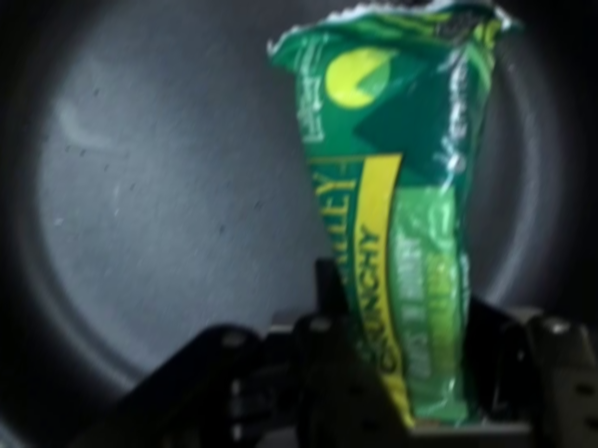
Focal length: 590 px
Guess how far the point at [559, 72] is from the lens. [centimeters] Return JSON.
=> {"value_cm": 24.7}
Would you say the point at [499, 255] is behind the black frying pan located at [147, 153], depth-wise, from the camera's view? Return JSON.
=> {"value": true}
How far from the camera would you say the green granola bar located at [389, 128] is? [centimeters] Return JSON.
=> {"value_cm": 11.9}
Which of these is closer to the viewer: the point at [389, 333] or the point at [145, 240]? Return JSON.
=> {"value": "point at [389, 333]"}
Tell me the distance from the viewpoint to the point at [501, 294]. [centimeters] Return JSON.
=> {"value_cm": 29.1}
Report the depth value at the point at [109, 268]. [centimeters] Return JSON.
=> {"value_cm": 26.1}
